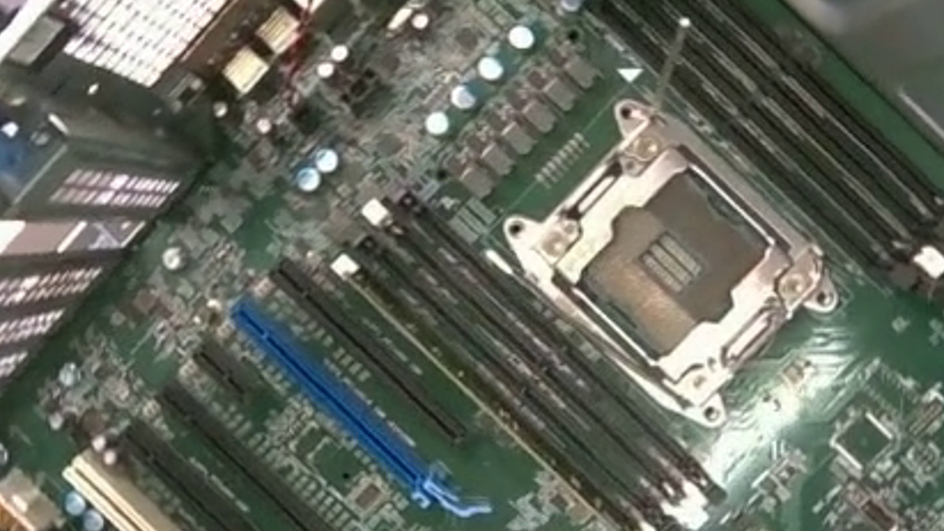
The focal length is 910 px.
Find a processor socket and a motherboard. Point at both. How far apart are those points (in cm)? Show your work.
Processor socket: at (664, 256), depth ≈ 31.7 cm
Motherboard: at (561, 251), depth ≈ 31.5 cm
Difference in the image plane ≈ 3.7 cm
Depth difference = 31.7 - 31.5 = 0.2 cm
Distance = √(difference in the image plane² + depth difference²) = √(3.7² + 0.2²) = 3.7 cm
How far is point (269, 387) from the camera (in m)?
0.329
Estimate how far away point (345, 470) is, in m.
0.329
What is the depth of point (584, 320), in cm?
32.0
